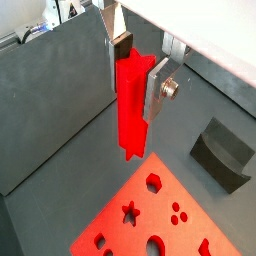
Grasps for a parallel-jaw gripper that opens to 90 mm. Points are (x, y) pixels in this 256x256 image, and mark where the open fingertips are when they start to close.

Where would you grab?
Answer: [[227, 159], [236, 197]]

